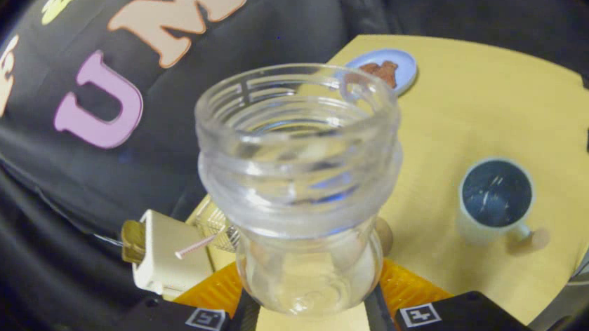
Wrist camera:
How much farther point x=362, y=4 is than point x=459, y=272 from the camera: 17.9 inches.
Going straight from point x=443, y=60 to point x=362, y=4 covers 21.1 inches.
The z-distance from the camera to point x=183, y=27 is 19.3 inches.
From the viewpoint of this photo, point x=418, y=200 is 10.9 inches away.
